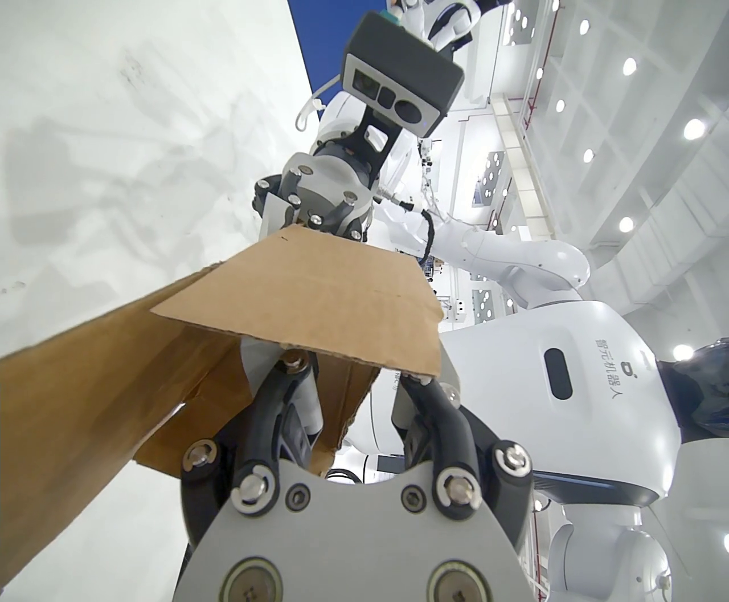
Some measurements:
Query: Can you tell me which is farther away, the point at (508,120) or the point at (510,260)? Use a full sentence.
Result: Given the point at (508,120) and the point at (510,260), the farther one from the lens is the point at (508,120).
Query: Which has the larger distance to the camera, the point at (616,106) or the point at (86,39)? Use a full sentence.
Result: Of the two, the point at (616,106) and the point at (86,39), the farther is the point at (616,106).
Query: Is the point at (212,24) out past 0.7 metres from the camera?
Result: no
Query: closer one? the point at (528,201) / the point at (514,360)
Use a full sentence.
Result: In the comparison between the point at (528,201) and the point at (514,360), the closer to the camera is the point at (514,360).
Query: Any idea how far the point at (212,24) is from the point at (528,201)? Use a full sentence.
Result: distance from the point at (212,24) to the point at (528,201) is roughly 6.821 metres
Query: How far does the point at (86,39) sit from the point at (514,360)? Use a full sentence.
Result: The distance from the point at (514,360) to the point at (86,39) is 0.544 metres.
